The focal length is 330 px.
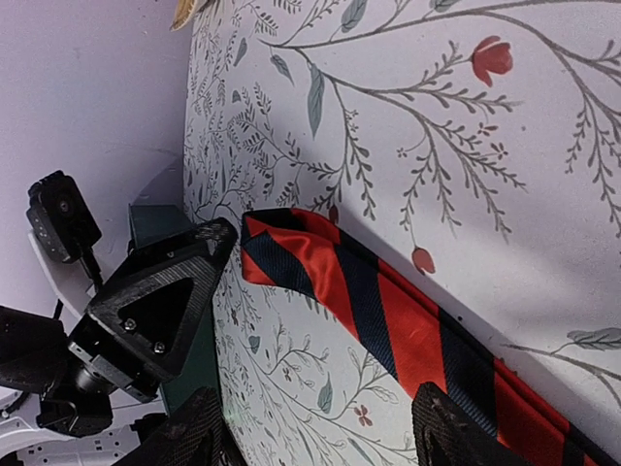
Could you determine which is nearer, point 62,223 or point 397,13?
point 397,13

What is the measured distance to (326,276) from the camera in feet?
0.47

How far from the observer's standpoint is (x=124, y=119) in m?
0.44

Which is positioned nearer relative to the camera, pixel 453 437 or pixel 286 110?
pixel 453 437

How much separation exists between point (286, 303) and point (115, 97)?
1.425ft

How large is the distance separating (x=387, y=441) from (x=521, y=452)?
8.0 cm

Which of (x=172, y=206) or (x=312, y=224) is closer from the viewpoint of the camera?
(x=312, y=224)

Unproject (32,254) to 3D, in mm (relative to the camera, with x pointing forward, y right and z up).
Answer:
(415, -467, -40)

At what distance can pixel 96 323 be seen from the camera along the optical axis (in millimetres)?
160

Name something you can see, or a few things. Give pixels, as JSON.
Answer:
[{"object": "tie", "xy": [388, 320]}]

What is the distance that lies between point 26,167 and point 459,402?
0.59 metres

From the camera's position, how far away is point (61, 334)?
0.19m

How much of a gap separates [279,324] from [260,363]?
2.88 inches

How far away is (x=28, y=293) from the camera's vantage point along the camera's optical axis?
425 millimetres

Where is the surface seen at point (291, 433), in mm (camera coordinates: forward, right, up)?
(239, -17, -168)

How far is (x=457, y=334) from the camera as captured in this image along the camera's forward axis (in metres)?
0.10

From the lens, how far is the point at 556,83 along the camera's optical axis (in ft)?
0.22

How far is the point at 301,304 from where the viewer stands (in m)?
0.20
